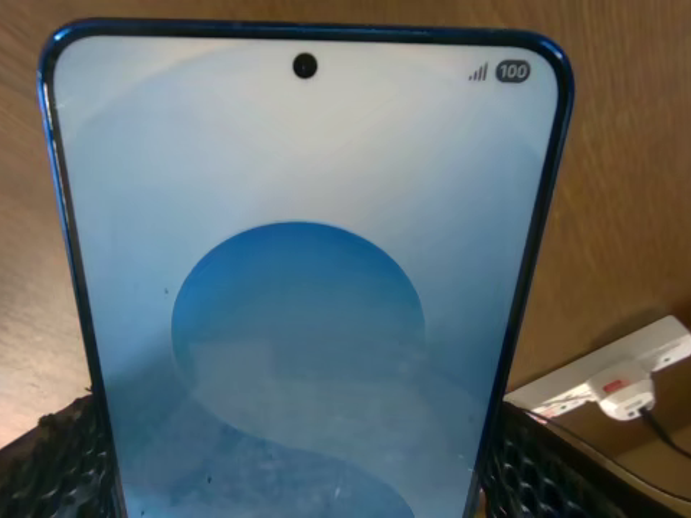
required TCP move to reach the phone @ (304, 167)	Right: 0.001 metres / up: 0.054 metres / back: 0.002 metres
